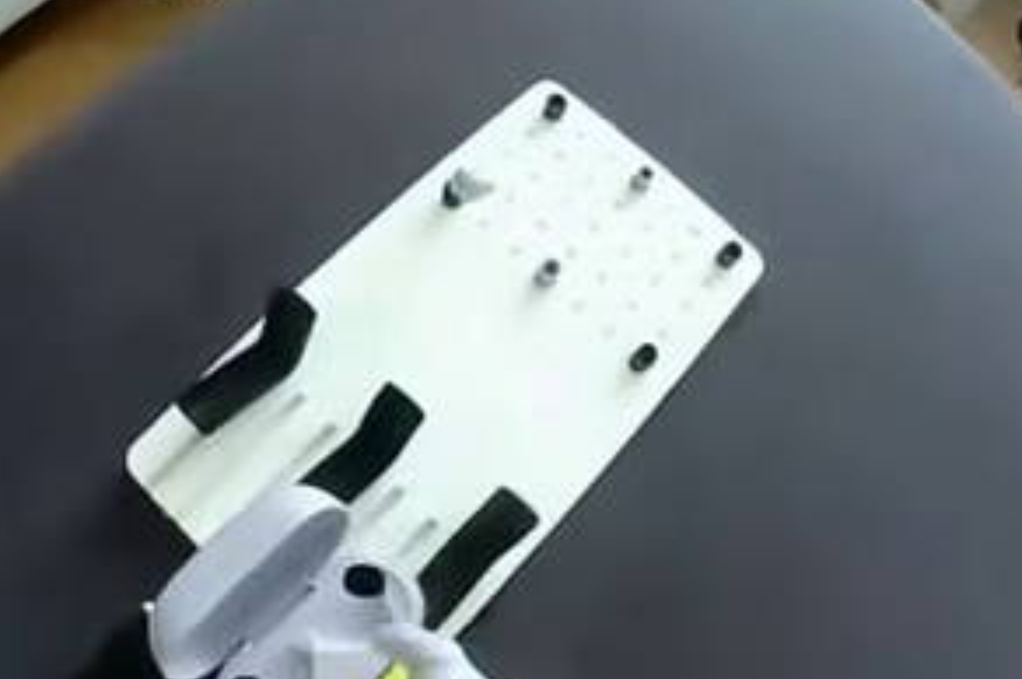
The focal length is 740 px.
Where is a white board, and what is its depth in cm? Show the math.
Position in the image: (439, 306)
Edges: (336, 255), (576, 495)
Size in the image = sqrt((576 - 336)^2 + (495 - 255)^2) = 339 px
Real size ≈ 15.7 cm
Distance from the camera = focal length * real size / size in the image = 740 * 15.7 / 339 = 34.3 cm
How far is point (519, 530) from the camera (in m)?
0.286
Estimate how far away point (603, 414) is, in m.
0.336
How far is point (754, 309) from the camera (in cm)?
36.5
